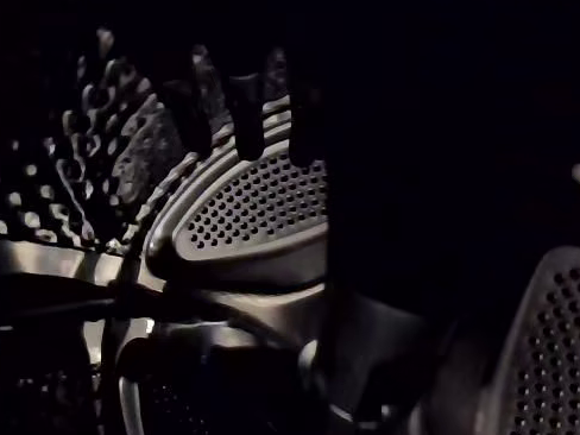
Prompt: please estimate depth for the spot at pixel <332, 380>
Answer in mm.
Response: The depth is 112 mm.

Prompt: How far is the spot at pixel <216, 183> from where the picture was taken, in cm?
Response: Its depth is about 44.7 cm.

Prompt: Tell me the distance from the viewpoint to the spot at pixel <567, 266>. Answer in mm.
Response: 272 mm from the camera.

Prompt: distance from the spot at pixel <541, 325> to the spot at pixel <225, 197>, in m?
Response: Just about 0.337 m.

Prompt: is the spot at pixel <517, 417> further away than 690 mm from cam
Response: no

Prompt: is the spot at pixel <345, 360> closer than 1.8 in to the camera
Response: no

